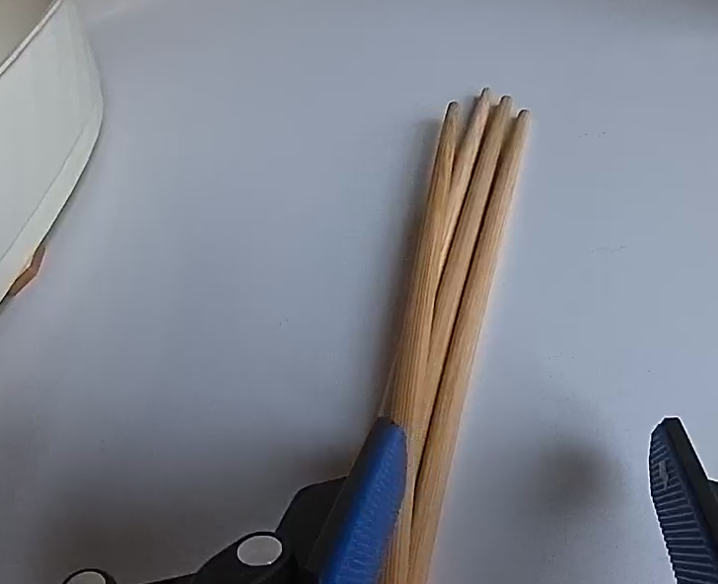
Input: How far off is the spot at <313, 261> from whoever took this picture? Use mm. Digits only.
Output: 192
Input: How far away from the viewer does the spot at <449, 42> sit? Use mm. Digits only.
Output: 249
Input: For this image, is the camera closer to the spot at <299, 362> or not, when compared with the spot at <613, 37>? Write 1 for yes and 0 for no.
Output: 1
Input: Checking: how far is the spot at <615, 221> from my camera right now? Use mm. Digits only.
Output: 165
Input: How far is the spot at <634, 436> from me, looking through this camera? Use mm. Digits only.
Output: 127
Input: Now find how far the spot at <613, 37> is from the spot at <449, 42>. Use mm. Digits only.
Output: 71
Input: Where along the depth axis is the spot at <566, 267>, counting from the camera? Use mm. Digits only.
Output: 160
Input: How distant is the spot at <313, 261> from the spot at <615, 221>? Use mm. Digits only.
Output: 93
